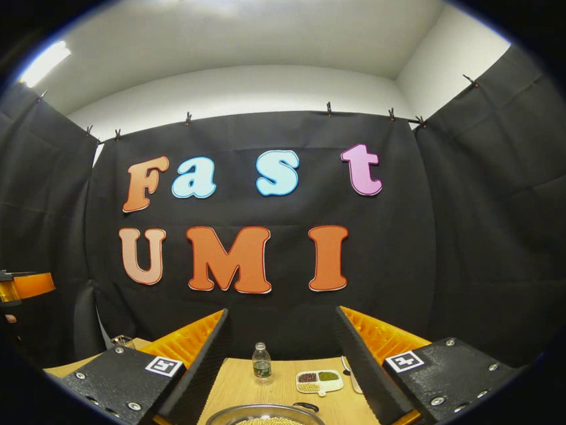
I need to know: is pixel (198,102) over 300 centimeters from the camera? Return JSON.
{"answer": false}
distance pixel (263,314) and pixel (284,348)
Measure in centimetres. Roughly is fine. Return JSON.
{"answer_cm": 21}
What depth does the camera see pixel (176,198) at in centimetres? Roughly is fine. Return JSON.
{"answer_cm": 86}
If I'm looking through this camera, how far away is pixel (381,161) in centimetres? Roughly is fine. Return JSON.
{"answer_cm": 91}
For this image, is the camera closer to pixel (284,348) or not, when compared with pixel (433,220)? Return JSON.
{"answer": true}
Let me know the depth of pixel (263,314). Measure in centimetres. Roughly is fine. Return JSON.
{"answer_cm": 75}
